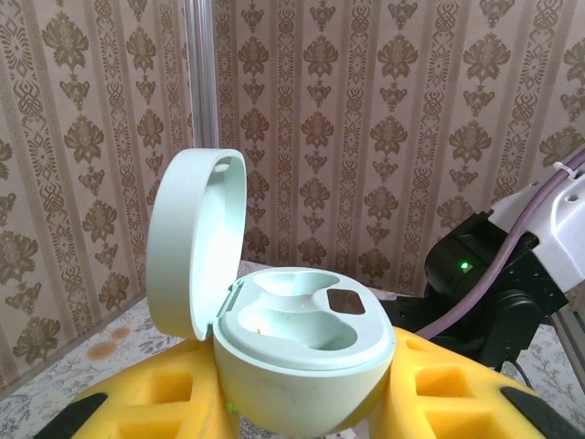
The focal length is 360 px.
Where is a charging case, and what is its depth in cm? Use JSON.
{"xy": [303, 336], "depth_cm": 8.0}
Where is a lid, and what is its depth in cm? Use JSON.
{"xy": [197, 215], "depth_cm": 5.8}
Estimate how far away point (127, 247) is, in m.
0.659
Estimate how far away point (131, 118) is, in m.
0.621
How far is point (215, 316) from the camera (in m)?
0.081
